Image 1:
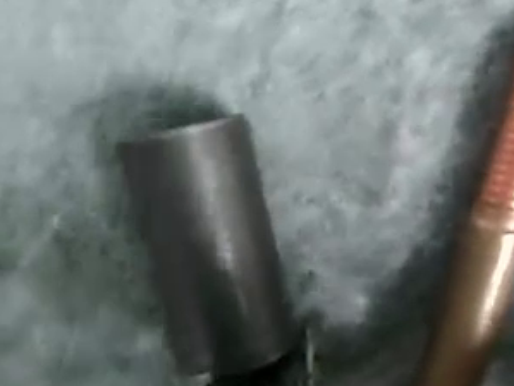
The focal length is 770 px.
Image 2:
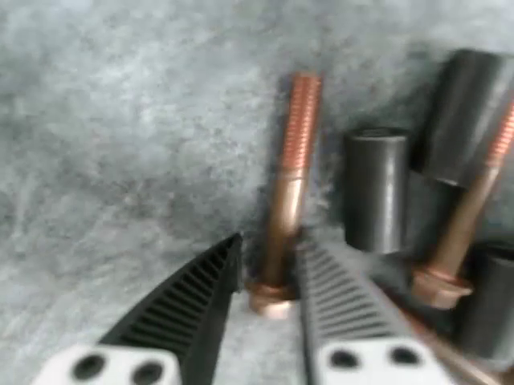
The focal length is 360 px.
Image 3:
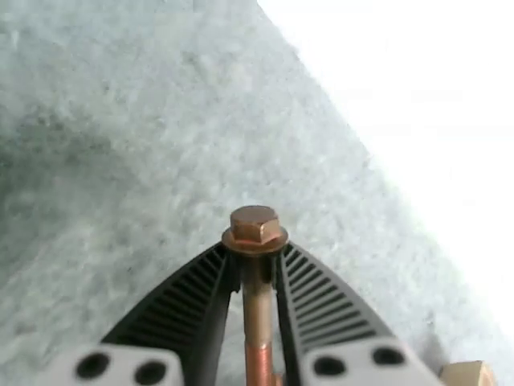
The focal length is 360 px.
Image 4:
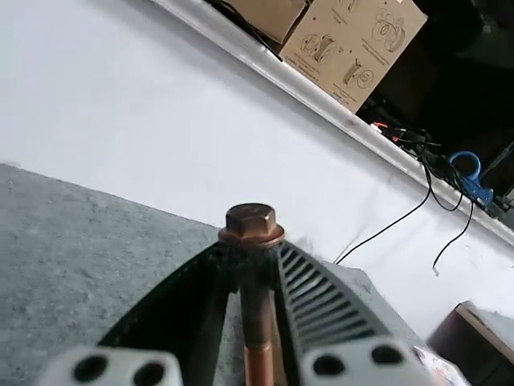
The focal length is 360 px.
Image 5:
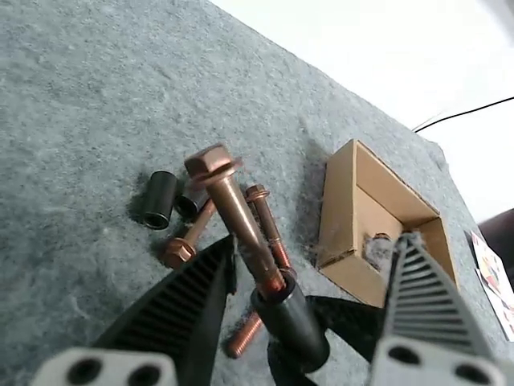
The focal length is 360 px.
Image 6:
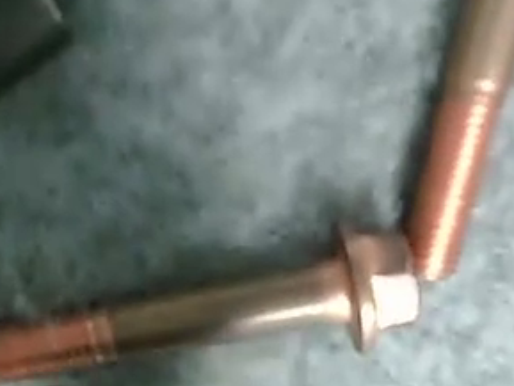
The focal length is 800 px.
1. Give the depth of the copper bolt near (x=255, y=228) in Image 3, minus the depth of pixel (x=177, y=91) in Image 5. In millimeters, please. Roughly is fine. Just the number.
-178
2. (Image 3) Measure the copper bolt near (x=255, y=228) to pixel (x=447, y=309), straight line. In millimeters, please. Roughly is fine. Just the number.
446
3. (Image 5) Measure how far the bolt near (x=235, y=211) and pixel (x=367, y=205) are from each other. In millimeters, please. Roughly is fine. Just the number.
322
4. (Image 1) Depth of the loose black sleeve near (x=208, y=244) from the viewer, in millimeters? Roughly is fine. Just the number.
107
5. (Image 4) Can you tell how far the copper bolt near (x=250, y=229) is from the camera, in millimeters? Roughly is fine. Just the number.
112
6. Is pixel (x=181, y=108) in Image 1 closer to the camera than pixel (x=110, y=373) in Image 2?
nope
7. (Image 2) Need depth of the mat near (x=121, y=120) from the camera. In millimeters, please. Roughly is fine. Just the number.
115
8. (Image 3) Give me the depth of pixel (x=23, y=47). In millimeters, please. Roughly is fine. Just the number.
184
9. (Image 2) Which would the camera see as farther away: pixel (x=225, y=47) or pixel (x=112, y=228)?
pixel (x=112, y=228)
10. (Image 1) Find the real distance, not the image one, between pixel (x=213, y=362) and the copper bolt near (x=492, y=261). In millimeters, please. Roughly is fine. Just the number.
42
